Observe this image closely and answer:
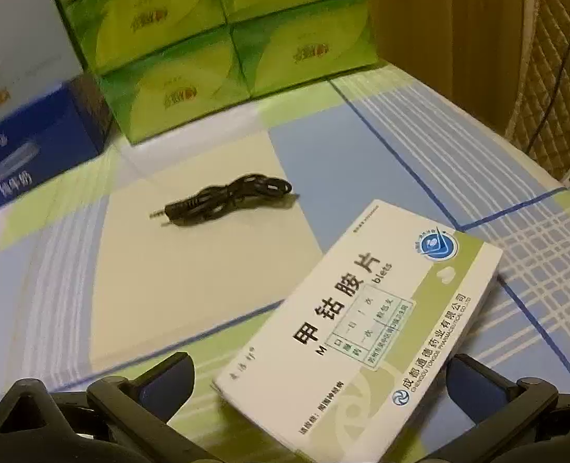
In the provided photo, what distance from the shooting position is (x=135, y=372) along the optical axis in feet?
0.609

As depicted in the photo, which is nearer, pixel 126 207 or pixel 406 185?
pixel 406 185

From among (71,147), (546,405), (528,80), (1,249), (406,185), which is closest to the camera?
(546,405)

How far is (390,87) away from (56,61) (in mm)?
319

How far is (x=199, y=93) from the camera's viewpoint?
0.351m

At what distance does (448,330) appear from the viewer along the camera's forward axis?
14.8cm

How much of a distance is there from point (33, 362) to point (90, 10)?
0.285 metres

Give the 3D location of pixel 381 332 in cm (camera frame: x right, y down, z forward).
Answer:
(3.8, 4.0, 15.0)

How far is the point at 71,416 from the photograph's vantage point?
0.075 meters

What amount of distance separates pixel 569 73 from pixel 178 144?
2.080 feet

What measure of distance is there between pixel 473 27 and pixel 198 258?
69.2 cm

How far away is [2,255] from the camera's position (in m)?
0.301

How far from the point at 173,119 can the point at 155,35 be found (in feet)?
0.284

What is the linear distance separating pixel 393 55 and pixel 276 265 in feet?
1.796

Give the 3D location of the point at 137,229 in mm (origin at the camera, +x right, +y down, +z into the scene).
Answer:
(-107, -2, 269)

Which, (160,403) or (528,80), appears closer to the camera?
(160,403)

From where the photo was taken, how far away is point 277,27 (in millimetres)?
323

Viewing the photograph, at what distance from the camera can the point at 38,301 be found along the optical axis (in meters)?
0.244

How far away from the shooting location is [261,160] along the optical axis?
0.960ft

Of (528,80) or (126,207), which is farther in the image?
(528,80)

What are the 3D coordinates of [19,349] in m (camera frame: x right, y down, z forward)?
(-0.186, 0.076, 0.215)

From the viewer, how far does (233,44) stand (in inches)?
12.86

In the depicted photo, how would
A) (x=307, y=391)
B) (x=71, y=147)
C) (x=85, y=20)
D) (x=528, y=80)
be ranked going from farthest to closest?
(x=528, y=80) → (x=71, y=147) → (x=85, y=20) → (x=307, y=391)
